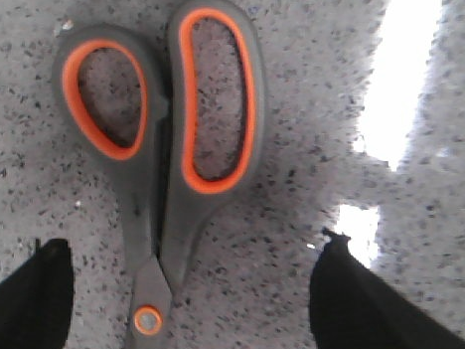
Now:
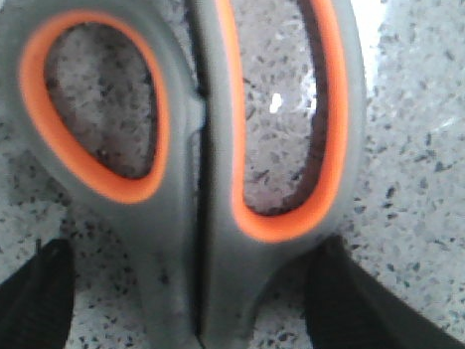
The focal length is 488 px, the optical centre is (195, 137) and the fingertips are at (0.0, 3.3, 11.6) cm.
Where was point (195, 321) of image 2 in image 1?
[156, 246]
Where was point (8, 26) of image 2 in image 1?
[60, 45]
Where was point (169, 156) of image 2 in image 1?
[145, 131]
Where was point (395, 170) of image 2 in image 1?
[295, 158]
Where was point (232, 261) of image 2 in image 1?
[180, 203]
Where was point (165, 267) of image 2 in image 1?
[138, 205]
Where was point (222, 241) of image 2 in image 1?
[174, 189]
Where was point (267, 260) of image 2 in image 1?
[202, 206]
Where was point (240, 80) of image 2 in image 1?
[194, 88]
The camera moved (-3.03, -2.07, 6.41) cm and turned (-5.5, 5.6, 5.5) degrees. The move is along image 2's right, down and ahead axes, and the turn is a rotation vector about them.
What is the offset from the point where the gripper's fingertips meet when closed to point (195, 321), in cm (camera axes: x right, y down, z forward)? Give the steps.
Same point in image 1: (156, 246)
Lens distortion: small
Corrected for the turn = (156, 246) rotated by (5.5, -5.6, -5.5) degrees = (117, 204)
Disparity in y = 204 − 321 = -117 px
Pixels from centre = 204 − 137 = 67 px
Depth = (focal length × move down − pixels from centre × move ahead) ÷ disparity = (488 × (-2.07) − 67 × 6.41) ÷ (-117) = (-1010.16 − 429.47) ÷ (-117) = -1439.63 ÷ (-117) = 12.3 cm
Right of the camera = (x − centre x) × depth ÷ focal length = (195 − 195) × 12.3 ÷ 488 = 0.0 cm
Down from the camera = (y − centre y) × depth ÷ focal length = (321 − 137) × 12.3 ÷ 488 = 4.6 cm
From the fingertips = (right, down, depth) − fingertips = (0.0, 4.6, 12.3) − (0.0, 3.3, 11.6) = (0.0, 1.3, 0.7) cm
Between the fingers? maybe
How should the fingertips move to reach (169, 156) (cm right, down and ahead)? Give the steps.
Same point in image 1: (145, 131)
Lens distortion: small
Corrected for the turn = (145, 131) rotated by (5.5, -5.6, -5.5) degrees = (93, 91)
Disparity in x = 93 − 169 = -76 px
Pixels from centre = 93 − 195 = -102 px
Depth = (focal length × move right − pixels from centre × move ahead) ÷ disparity = (488 × (-3.03) − (-102) × 6.41) ÷ (-76) = (-1478.64 − (-653.82)) ÷ (-76) = -824.82 ÷ (-76) = 10.9 cm
Right of the camera = (x − centre x) × depth ÷ focal length = (169 − 195) × 10.9 ÷ 488 = -0.6 cm
Down from the camera = (y − centre y) × depth ÷ focal length = (156 − 137) × 10.9 ÷ 488 = 0.4 cm
From the fingertips = (right, down, depth) − fingertips = (-0.6, 0.4, 10.9) − (0.0, 3.3, 11.6) = (-0.6, -2.9, -0.7) cm
Between the fingers? no
